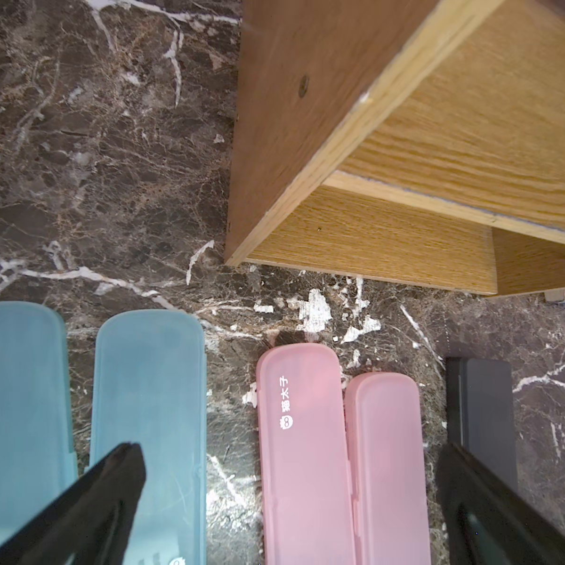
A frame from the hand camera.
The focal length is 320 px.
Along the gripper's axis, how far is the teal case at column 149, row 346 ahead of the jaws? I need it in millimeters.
124 mm.

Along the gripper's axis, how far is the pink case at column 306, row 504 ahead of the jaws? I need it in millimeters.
88 mm.

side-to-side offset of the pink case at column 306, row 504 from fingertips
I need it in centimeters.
Right: 1.4 cm.

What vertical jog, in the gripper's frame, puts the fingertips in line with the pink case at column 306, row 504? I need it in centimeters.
Down: 17.5 cm.

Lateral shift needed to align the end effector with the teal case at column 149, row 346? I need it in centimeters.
Left: 10.1 cm.

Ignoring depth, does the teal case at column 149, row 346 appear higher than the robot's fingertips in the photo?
Yes.

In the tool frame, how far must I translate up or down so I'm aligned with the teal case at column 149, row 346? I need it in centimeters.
Down: 5.6 cm.

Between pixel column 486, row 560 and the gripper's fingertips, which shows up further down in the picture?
Pixel column 486, row 560.

